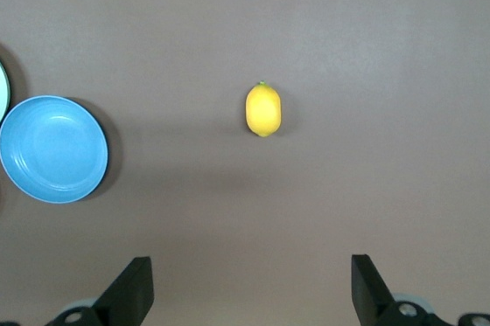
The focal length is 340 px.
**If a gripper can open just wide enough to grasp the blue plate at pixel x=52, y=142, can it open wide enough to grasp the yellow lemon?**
yes

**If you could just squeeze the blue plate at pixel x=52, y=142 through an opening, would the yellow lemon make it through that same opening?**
yes

